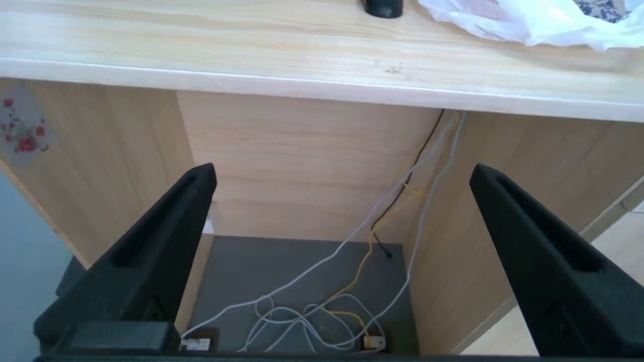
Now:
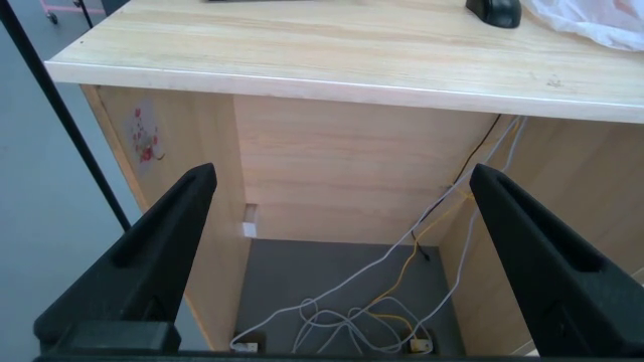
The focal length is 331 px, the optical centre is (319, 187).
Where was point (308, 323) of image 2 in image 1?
[262, 319]
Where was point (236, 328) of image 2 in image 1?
[190, 323]
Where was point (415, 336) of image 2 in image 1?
[367, 332]
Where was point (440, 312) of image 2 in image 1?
[396, 309]
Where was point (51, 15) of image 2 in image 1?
hidden
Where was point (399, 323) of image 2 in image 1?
[353, 319]
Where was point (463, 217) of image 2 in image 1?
[419, 214]
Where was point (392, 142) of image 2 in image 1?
[339, 138]
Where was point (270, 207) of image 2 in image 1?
[226, 203]
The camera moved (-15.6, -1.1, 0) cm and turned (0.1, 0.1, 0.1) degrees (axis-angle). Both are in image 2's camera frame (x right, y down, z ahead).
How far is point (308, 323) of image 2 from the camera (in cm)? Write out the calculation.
In image 1: (262, 319)
Lens distortion: small
Without the rotation = (262, 319) rotated by (-0.1, -0.1, -0.1) degrees = (262, 320)
Parallax in x = 262 − 308 = -46 px
Pixels from centre = 262 − 319 = -57 px
Depth = (focal length × move right − pixels from centre × move ahead) ÷ parallax = (331 × (-15.6) − (-57) × 0) ÷ (-46) = (-5163.6 − 0) ÷ (-46) = -5163.6 ÷ (-46) = 112.3 cm
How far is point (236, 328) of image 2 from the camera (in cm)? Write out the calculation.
In image 1: (190, 323)
Lens distortion: small
Without the rotation = (190, 323) rotated by (-0.1, -0.1, -0.1) degrees = (189, 324)
Parallax in x = 189 − 236 = -47 px
Pixels from centre = 189 − 319 = -130 px
Depth = (focal length × move right − pixels from centre × move ahead) ÷ parallax = (331 × (-15.6) − (-130) × 0) ÷ (-47) = (-5163.6 − 0) ÷ (-47) = -5163.6 ÷ (-47) = 109.9 cm
